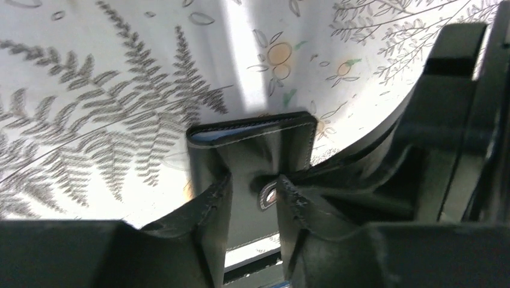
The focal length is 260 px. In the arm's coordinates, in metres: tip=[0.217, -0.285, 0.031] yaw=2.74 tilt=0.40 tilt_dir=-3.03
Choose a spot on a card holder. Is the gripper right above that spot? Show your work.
Card holder: pixel (259, 146)
Spot straight below the gripper: (250, 175)
Error right in the image ≈ 0.006 m
Error up in the image ≈ 0.018 m
Image right, in the arm's axes = (cos(yaw), sin(yaw)) = (cos(2.74), sin(2.74)) = (-0.920, 0.391)
Image up, in the arm's axes = (-sin(yaw), cos(yaw)) = (-0.391, -0.920)
Move = error right × image right + error up × image up = 0.006 × (-0.920, 0.391) + 0.018 × (-0.391, -0.920) = (-0.013, -0.014) m
New position = tip + move = (0.217, -0.285) + (-0.013, -0.014) = (0.204, -0.299) m
Distance to move = √((-0.013)² + (-0.014)²) = 0.019 m
Lined up (within 0.02 m)? 0.019 < 0.02, so yes
